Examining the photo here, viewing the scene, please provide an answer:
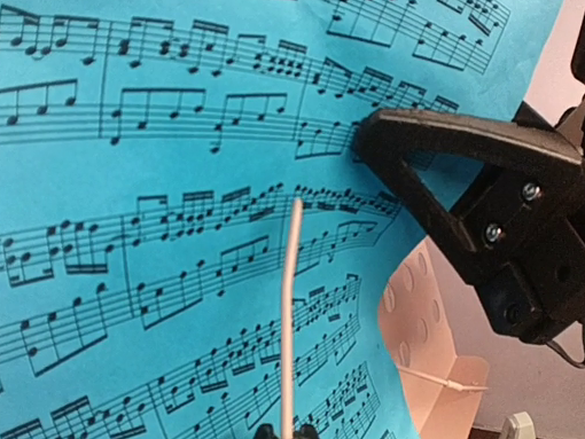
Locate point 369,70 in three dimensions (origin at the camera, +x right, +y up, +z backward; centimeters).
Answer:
(2.3, 4.4, -10.6)

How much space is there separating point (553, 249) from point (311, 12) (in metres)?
0.114

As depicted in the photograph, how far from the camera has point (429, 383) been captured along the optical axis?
0.829 ft

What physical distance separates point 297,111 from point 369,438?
130mm

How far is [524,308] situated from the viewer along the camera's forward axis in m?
0.120

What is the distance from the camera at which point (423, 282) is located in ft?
0.897

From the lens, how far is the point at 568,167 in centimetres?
10.1

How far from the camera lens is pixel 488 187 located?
135 millimetres

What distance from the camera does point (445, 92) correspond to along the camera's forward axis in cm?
11.3

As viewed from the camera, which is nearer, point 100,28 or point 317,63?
point 100,28

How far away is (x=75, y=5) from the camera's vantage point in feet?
0.205

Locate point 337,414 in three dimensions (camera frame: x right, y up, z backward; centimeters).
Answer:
(1.8, -7.5, -13.5)

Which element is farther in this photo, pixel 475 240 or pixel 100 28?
pixel 475 240

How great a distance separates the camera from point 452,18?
10.1cm

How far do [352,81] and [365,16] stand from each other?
0.020m

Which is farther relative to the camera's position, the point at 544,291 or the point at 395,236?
the point at 395,236

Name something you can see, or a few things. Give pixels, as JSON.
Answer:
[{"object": "thin pale rod", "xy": [289, 322]}, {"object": "blue music sheet", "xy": [111, 242]}]

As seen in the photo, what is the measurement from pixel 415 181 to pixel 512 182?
35 mm
